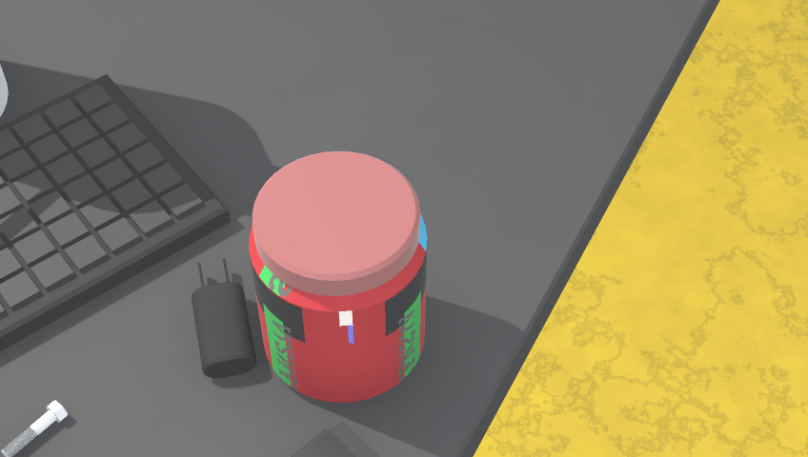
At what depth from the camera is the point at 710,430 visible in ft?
4.86

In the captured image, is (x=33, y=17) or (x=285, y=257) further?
(x=33, y=17)

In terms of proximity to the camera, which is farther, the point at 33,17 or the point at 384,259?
the point at 33,17

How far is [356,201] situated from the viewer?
0.55 m

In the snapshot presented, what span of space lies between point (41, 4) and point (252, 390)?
32.0 cm

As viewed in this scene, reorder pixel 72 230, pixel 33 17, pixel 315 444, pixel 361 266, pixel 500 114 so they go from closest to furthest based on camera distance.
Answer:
pixel 361 266, pixel 315 444, pixel 72 230, pixel 500 114, pixel 33 17

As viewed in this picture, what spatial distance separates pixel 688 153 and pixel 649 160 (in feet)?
0.19

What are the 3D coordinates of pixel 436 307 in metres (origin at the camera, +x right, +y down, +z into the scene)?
(0.017, 0.040, 0.633)

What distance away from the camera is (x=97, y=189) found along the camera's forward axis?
2.167ft

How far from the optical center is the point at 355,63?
746 millimetres

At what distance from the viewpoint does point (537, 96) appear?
72.8 centimetres

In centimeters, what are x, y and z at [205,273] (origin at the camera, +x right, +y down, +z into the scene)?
(-10.3, 2.4, 64.7)

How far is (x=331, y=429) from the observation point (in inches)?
22.90

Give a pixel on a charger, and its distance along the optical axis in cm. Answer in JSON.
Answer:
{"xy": [223, 328], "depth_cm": 60.6}

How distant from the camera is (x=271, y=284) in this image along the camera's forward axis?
0.54 meters

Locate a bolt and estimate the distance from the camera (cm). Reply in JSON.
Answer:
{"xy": [36, 428], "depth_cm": 58.1}

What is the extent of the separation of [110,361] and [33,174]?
0.12 m

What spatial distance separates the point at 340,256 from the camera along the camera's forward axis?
0.53 meters

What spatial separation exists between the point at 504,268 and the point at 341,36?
0.654 feet
